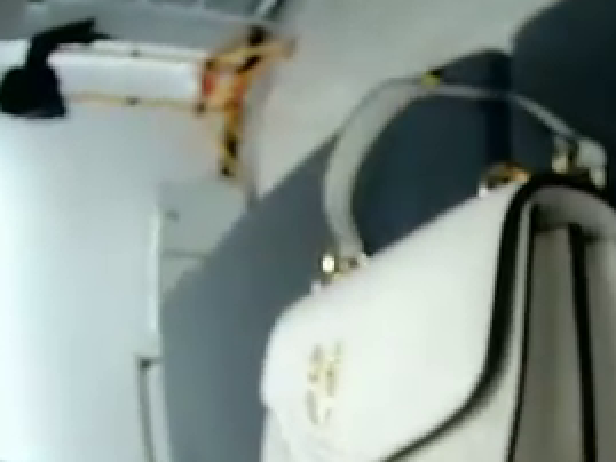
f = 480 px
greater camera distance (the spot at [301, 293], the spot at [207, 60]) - the spot at [207, 60]
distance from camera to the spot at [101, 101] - 3.01 m
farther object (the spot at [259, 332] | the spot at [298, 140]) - the spot at [298, 140]
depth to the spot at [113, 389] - 2.68 m
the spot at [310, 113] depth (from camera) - 2.50 m
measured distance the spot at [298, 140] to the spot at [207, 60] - 1.31 m
